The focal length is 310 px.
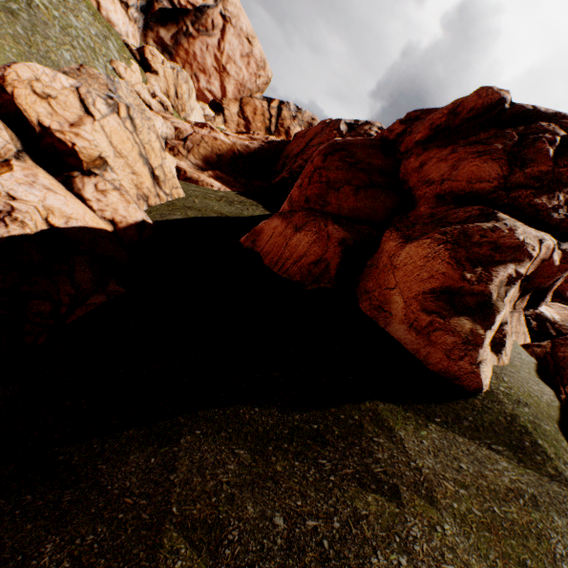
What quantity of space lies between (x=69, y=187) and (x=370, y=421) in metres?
17.8

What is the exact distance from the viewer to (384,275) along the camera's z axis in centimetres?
794

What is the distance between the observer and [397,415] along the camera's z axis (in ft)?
15.3

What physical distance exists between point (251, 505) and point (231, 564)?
54 centimetres

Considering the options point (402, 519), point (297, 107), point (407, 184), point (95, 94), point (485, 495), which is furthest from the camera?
point (297, 107)

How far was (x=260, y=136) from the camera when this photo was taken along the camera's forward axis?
3905cm

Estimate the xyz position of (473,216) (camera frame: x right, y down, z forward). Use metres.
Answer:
(4.47, -1.61, 7.21)

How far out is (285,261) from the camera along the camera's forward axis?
1186 cm

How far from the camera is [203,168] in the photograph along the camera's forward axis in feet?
101

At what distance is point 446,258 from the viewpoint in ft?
20.2

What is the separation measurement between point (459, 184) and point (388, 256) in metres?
2.85

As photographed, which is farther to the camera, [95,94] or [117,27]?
[117,27]

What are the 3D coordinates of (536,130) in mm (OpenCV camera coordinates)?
(6912, -4206, 8321)

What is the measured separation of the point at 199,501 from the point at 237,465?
66cm

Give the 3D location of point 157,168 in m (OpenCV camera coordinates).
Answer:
(-8.55, -7.81, 20.59)

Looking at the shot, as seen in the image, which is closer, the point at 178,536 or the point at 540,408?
the point at 178,536

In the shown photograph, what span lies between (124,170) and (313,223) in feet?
43.6

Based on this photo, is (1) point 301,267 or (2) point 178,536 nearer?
(2) point 178,536

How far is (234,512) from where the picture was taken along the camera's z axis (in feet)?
10.5

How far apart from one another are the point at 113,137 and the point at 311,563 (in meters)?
20.6

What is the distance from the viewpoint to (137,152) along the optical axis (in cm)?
1898

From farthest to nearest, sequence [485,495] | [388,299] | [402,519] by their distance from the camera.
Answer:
1. [388,299]
2. [485,495]
3. [402,519]

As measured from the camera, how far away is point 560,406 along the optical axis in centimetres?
533
